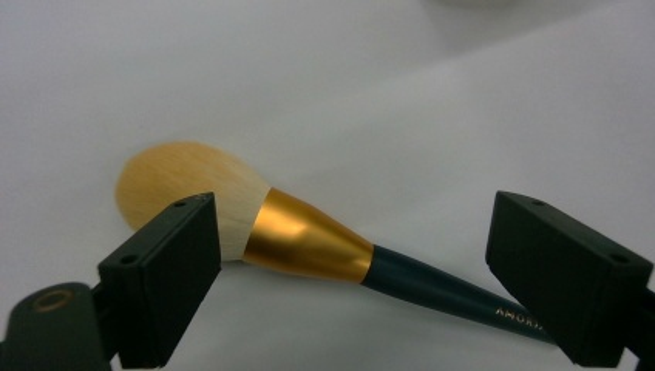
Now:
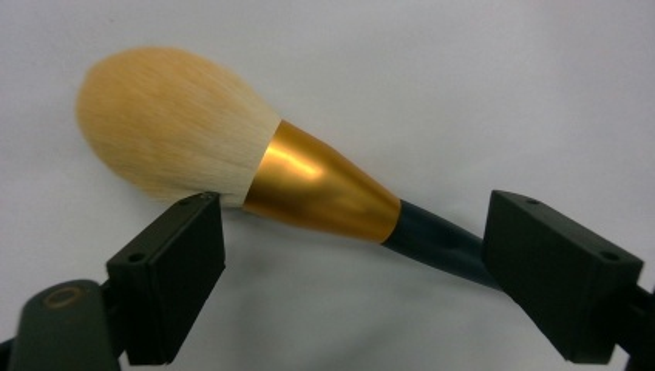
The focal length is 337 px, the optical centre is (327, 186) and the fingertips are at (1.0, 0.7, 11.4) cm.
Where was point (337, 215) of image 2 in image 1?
[320, 261]
